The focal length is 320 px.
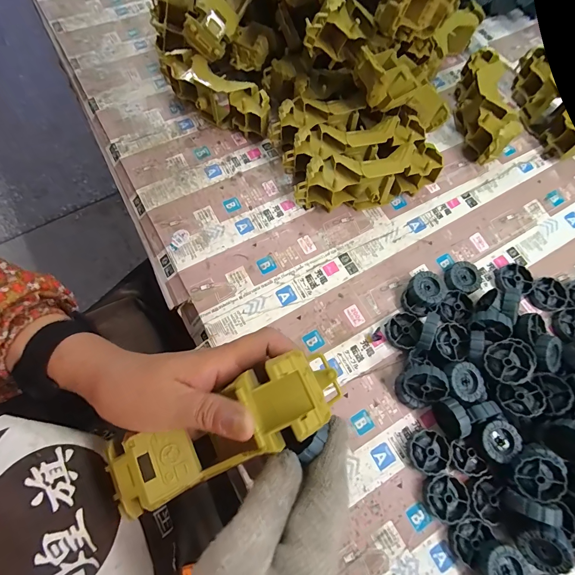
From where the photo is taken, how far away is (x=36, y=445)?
0.21 metres

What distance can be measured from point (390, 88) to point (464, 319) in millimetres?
282

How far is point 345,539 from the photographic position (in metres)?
0.30

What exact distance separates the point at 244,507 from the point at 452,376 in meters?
0.23

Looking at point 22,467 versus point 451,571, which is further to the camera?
point 451,571

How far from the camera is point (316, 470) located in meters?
0.22

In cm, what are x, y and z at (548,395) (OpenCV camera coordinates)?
(25.7, 10.6, 31.6)

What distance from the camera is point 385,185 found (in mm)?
383

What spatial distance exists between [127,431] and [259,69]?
47.4 cm

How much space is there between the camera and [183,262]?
380mm

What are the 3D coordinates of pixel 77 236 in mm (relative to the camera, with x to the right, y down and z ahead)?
(-809, -197, 1238)

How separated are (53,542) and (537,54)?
741mm

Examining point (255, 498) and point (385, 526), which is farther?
point (385, 526)

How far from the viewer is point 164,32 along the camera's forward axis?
1.544 ft

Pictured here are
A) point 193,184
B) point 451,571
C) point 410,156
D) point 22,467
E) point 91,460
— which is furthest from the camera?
point 193,184

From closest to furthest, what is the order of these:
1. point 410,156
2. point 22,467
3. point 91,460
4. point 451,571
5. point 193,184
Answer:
1. point 22,467
2. point 91,460
3. point 451,571
4. point 410,156
5. point 193,184

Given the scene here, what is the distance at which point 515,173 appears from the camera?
0.44m

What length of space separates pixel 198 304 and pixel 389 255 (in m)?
0.23

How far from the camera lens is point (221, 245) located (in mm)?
389

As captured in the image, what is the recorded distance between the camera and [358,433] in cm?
32.6

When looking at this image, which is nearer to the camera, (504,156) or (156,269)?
(156,269)

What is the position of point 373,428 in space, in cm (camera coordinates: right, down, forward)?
(8.8, 14.4, 32.8)

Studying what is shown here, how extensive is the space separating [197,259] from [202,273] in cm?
2.1
